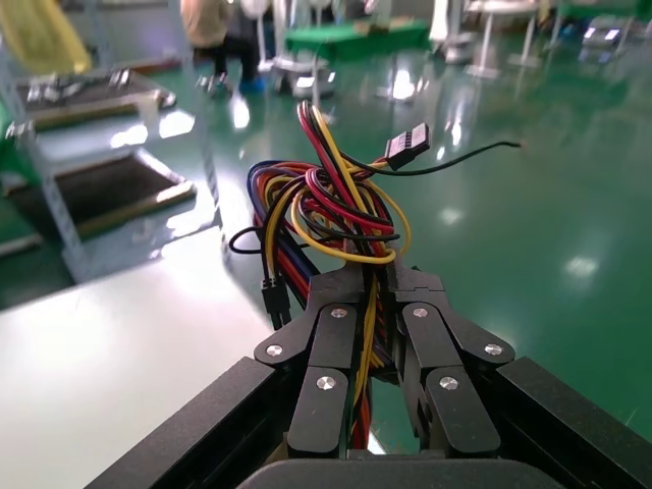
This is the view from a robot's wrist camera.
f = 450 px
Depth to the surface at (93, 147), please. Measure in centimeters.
137.1 centimeters.
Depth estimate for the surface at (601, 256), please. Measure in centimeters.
205.7 centimeters.
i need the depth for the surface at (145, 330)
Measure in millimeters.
800 millimeters.
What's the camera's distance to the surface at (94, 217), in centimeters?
157.7 centimeters.
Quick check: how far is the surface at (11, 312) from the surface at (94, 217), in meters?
0.785 meters.
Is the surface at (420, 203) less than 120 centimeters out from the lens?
Nope.
